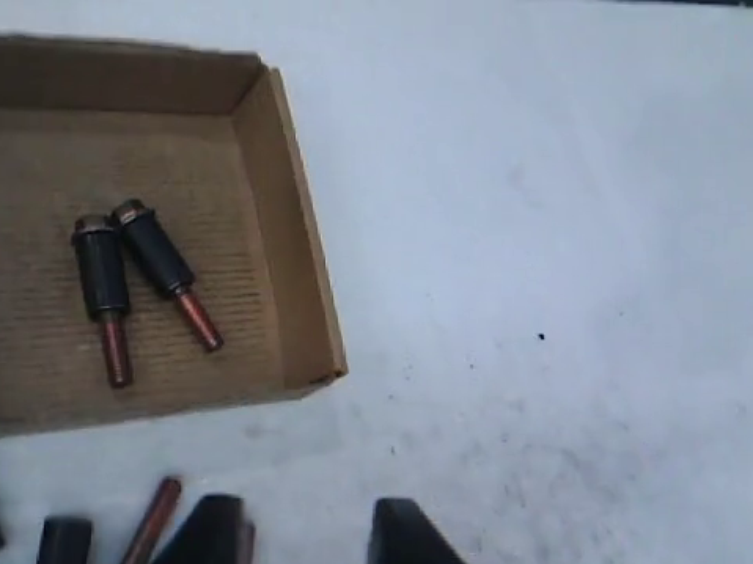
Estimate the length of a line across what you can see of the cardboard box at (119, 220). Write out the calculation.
Physical size ≈ 15.6 cm
Endpoints: (96, 42), (146, 415)
Size in the image = √((146 − 96)² + (415 − 42)²) = 376 px
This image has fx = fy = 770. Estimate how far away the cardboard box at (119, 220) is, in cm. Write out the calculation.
Distance = focal length × physical size ÷ size in the image = 770 × 15.6 ÷ 376 = 31.9 cm
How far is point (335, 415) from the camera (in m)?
0.356
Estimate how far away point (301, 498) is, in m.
0.337
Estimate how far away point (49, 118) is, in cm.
34.5
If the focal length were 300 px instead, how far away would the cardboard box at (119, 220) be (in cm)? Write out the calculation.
Distance = focal length × physical size ÷ size in the image = 300 × 15.6 ÷ 376 = 12.4 cm
